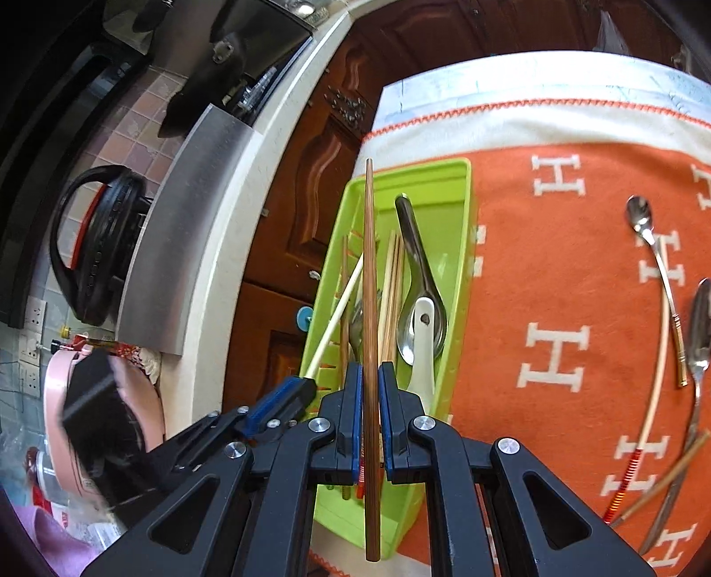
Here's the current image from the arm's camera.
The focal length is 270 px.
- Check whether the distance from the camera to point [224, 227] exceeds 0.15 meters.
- Yes.
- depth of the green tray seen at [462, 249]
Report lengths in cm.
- About 16.0 centimeters.
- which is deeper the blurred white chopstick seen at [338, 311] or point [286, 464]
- The blurred white chopstick seen at [338, 311], it's more distant.
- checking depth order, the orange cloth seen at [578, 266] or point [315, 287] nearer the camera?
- The orange cloth seen at [578, 266] is in front.
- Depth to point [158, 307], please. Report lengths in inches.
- Its depth is about 9.8 inches.
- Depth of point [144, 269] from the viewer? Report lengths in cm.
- The depth is 23.3 centimeters.
